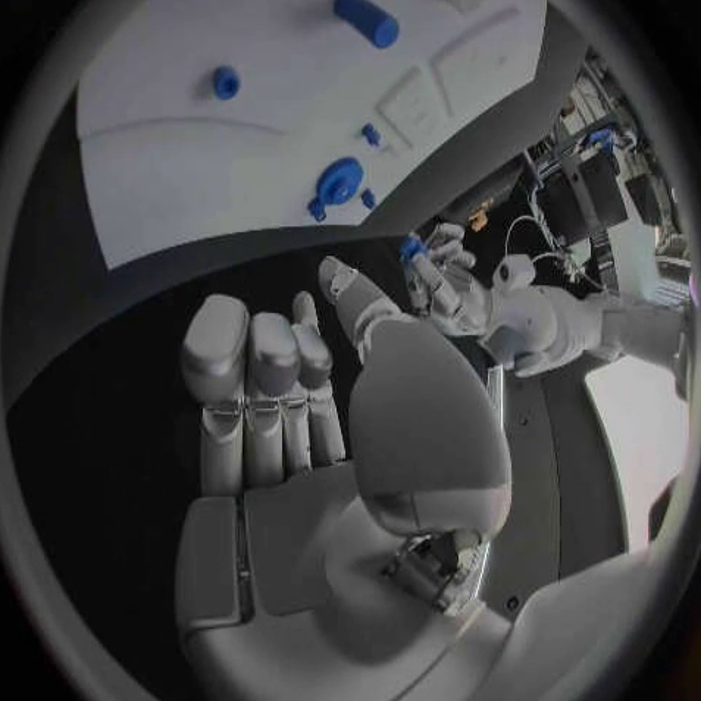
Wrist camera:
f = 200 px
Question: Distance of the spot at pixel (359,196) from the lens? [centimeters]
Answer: Roughly 27.1cm

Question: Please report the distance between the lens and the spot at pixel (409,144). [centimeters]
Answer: Roughly 20.0cm

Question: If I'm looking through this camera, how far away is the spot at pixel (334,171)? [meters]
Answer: Roughly 0.178m

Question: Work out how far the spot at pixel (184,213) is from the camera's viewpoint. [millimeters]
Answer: Roughly 115mm

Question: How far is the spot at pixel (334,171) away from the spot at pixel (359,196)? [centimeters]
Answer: Roughly 10.5cm

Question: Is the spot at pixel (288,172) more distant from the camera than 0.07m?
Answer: Yep

